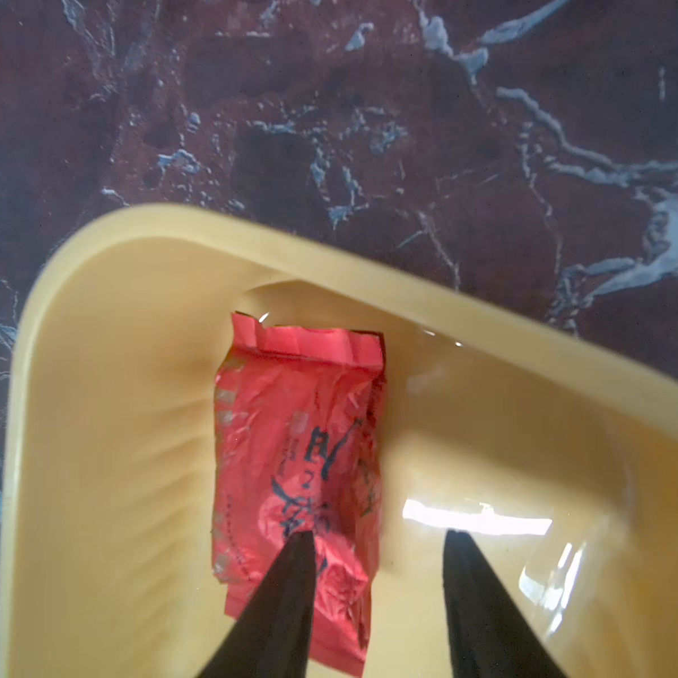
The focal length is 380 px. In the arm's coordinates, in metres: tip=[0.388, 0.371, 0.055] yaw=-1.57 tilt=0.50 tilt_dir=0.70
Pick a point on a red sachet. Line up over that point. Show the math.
Red sachet: pixel (298, 394)
Going straight down, the gripper lands at: (412, 488)
Gap right in the image ≈ -0.028 m
Gap up in the image ≈ 0.033 m
Image right, in the arm's axes = (cos(yaw), sin(yaw)) = (cos(-1.57), sin(-1.57)) = (0.001, -1.000)
Image up, in the arm's axes = (-sin(yaw), cos(yaw)) = (1.000, 0.001)
Move = gap right · image right + gap up · image up = -0.028 · (0.001, -1.000) + 0.033 · (1.000, 0.001) = (0.033, 0.028) m
New position = tip + move = (0.388, 0.371) + (0.033, 0.028) = (0.421, 0.399) m
Length of the move = √(0.033² + 0.028²) = 0.043 m
Already lined up (within 0.02 m)? 0.043 ≥ 0.02, so no
